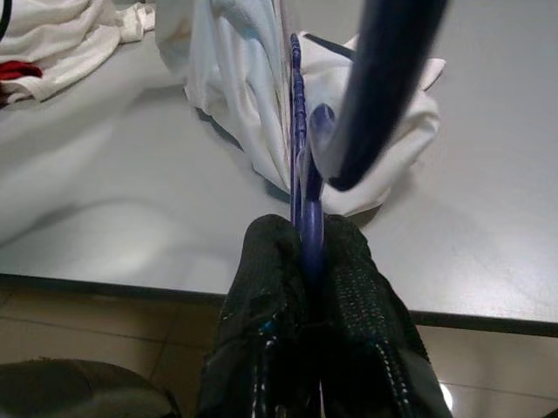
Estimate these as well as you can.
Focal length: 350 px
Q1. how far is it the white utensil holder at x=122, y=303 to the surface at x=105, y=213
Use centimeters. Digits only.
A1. no white utensil holder in view

Q2. Camera distance of the surface at x=140, y=170 in centimeters? Digits only.
A2. 30.9

Q3. Could you work out the distance between the surface at x=119, y=288 and the surface at x=246, y=91 in centimeters? Digits only.
A3. 16.0

